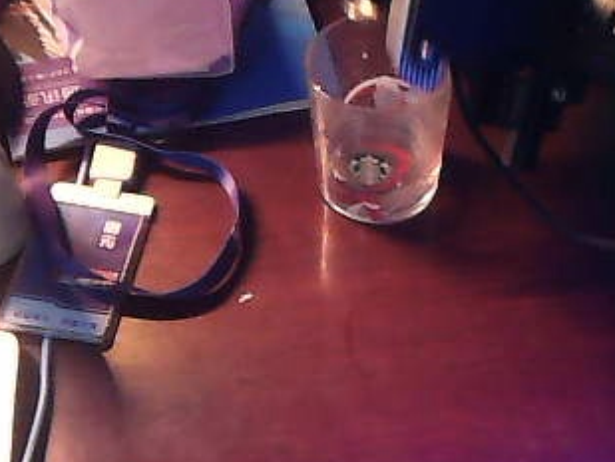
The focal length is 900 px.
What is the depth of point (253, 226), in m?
0.534
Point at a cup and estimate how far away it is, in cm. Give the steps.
Position in the image: (375, 124)
Edges: (313, 122), (446, 122)
Size in pixels = 446 - 313 = 133 px
True size ≈ 7.2 cm
Distance = focal length × true size / size in pixels = 900 × 7.2 / 133 = 48.7 cm
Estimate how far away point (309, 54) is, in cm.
47.9
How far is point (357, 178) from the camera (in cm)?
50.4
